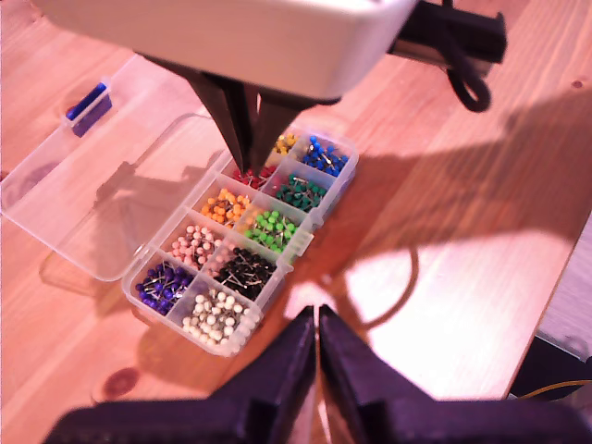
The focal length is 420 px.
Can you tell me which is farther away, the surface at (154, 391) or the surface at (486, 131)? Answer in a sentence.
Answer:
Comparing how far the surface at (154, 391) and the surface at (486, 131) are from the camera, the farther is the surface at (486, 131).
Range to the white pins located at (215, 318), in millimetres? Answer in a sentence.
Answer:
The white pins located at (215, 318) is at a depth of 191 mm.
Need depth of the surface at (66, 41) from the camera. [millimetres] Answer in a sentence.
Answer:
The surface at (66, 41) is at a depth of 320 mm.
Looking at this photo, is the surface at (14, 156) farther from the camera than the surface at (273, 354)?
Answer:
yes
